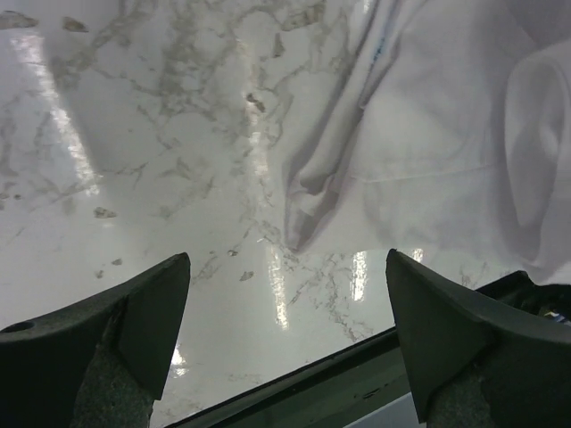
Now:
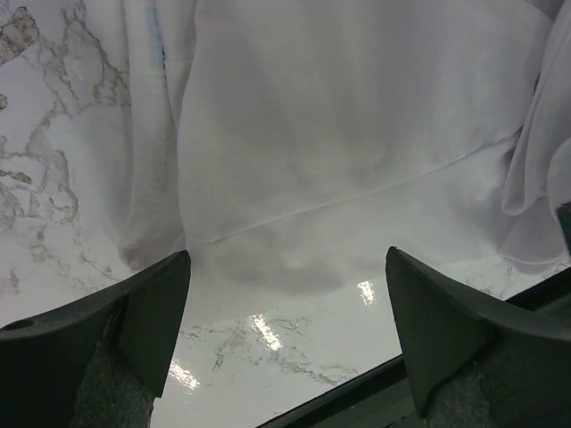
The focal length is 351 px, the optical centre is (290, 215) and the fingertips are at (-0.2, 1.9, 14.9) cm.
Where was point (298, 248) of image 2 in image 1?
[389, 207]
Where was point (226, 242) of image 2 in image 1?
[366, 186]
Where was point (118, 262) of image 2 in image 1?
[278, 190]
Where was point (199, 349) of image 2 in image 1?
[288, 283]
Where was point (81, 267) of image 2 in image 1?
[255, 188]
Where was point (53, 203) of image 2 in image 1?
[267, 131]
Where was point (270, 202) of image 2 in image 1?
[388, 167]
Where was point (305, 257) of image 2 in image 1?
[389, 215]
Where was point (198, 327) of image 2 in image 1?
[297, 262]
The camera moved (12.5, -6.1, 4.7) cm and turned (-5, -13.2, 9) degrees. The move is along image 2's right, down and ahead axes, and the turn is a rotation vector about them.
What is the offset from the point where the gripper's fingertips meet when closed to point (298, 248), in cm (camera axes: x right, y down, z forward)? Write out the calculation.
Match in image 1: (389, 207)
Lens distortion: small
Without the rotation = (389, 207) rotated by (5, 13.2, -9) degrees = (480, 150)
Disparity in x = 480 - 298 = 182 px
Pixels from centre = 480 - 290 = 190 px
Depth = (focal length × move right - pixels from centre × move ahead) / disparity = (351 × 12.5 - 190 × 4.7) / 182 = (4387.5 - 893) / 182 = 3494.5 / 182 = 19.2 cm
Right of the camera = (x - centre x) × depth / focal length = (298 - 290) × 19.2 / 351 = 0.4 cm
Down from the camera = (y - centre y) × depth / focal length = (248 - 215) × 19.2 / 351 = 1.8 cm
Offset = (right, down, depth) - fingertips = (0.4, 1.8, 19.2) - (-0.2, 1.9, 14.9) = (0.6, -0.1, 4.3) cm
Between the fingers? no
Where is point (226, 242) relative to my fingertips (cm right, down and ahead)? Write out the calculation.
Match in image 1: (366, 186)
Lens distortion: small
Without the rotation = (366, 186) rotated by (5, 13.2, -9) degrees = (449, 132)
Disparity in x = 449 - 226 = 223 px
Pixels from centre = 449 - 290 = 159 px
Depth = (focal length × move right - pixels from centre × move ahead) / disparity = (351 × 12.5 - 159 × 4.7) / 223 = (4387.5 - 747.3) / 223 = 3640.2 / 223 = 16.3 cm
Right of the camera = (x - centre x) × depth / focal length = (226 - 290) × 16.3 / 351 = -3.0 cm
Down from the camera = (y - centre y) × depth / focal length = (242 - 215) × 16.3 / 351 = 1.3 cm
Offset = (right, down, depth) - fingertips = (-3.0, 1.3, 16.3) - (-0.2, 1.9, 14.9) = (-2.8, -0.6, 1.4) cm
Between the fingers? maybe
